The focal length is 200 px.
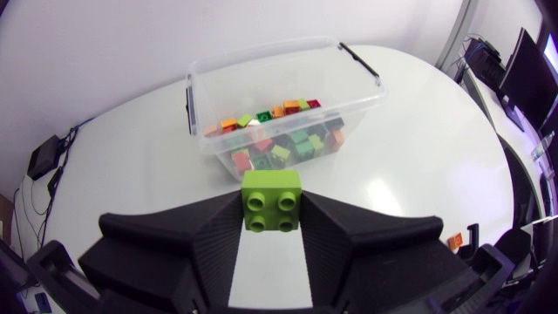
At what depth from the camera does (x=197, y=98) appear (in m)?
0.268

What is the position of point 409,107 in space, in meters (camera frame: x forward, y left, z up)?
(0.474, -0.409, 0.102)

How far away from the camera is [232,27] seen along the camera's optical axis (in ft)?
1.612

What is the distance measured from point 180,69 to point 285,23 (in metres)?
0.354

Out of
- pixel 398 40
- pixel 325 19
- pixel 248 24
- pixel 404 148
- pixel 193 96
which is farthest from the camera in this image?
pixel 398 40

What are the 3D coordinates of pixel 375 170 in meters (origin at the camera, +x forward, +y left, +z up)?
(0.371, -0.219, -0.059)

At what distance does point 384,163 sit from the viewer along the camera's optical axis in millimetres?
379

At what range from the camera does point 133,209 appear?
1.069 ft

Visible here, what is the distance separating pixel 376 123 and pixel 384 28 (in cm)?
54.9

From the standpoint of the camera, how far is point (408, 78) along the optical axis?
1.835 feet

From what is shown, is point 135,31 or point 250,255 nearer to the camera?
point 250,255

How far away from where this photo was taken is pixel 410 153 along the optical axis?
390 mm

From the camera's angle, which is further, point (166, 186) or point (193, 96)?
point (166, 186)

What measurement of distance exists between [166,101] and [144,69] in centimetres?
13.3

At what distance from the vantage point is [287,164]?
1.203 ft

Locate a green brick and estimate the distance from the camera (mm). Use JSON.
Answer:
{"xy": [271, 201], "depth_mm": 99}

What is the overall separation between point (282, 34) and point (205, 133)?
0.483 meters

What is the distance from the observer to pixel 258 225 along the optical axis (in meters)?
0.103
